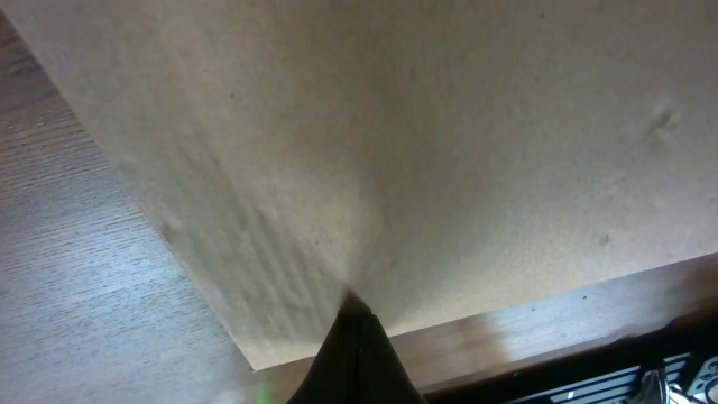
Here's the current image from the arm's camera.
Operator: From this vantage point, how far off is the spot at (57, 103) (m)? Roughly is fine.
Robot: Roughly 0.15 m
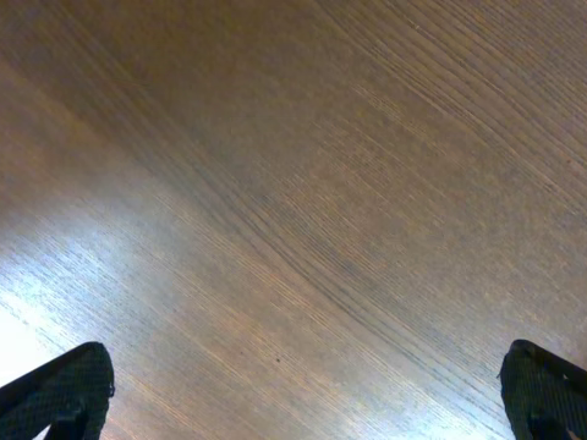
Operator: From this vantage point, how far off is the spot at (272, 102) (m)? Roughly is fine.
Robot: Roughly 0.30 m
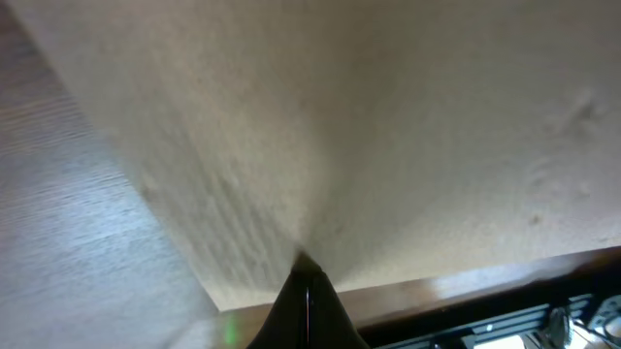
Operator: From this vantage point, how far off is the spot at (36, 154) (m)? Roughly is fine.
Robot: Roughly 0.17 m
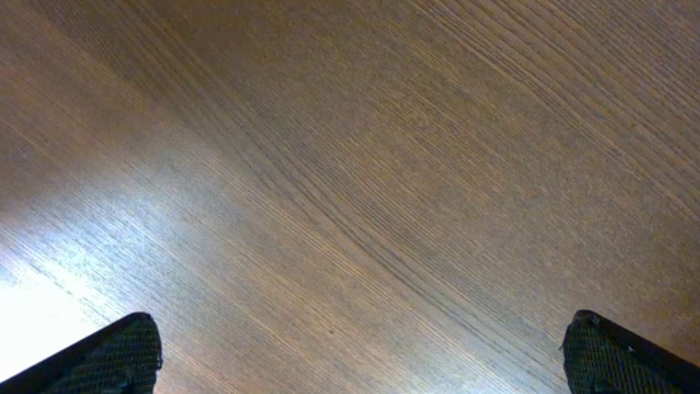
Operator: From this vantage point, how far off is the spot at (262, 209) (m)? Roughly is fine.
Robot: Roughly 0.33 m
